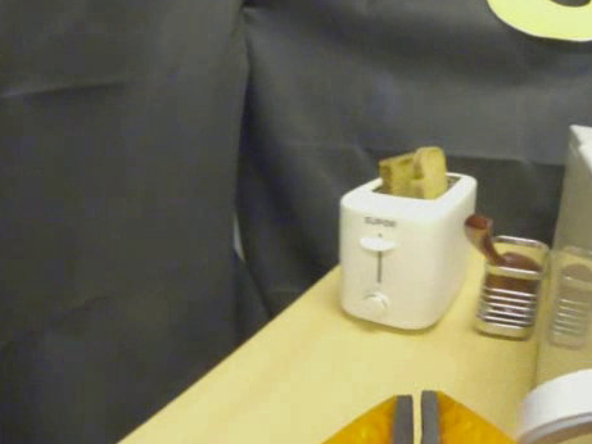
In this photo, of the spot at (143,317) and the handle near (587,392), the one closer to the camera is the handle near (587,392).
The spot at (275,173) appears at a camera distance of 944 mm.
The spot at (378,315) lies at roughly 480 mm from the camera.
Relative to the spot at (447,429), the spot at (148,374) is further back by 647 mm.
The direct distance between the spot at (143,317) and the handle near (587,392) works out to 774 mm.
